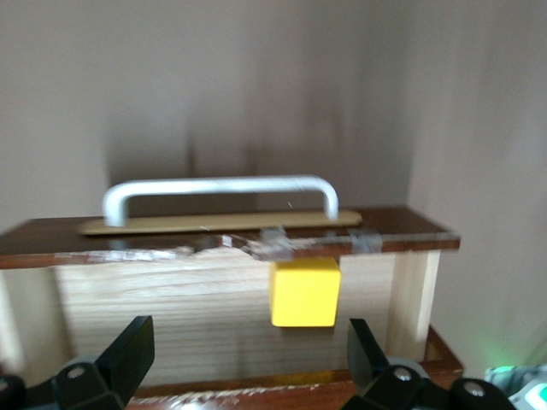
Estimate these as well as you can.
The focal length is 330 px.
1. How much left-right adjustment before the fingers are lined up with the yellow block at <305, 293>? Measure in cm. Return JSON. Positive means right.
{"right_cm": 3.6}
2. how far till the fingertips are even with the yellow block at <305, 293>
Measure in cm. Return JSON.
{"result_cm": 10.0}
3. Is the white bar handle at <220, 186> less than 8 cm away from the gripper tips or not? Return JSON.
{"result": false}
